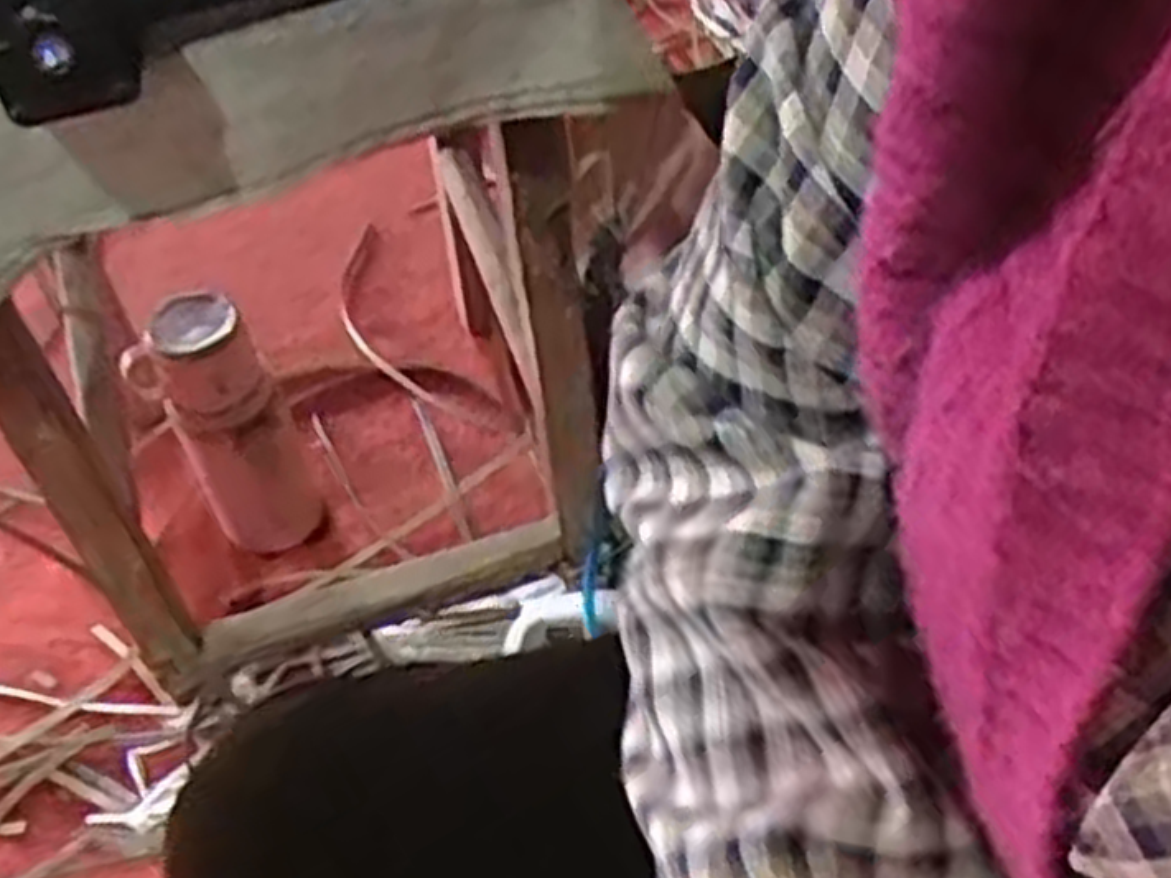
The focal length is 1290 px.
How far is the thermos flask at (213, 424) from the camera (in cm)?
95.9
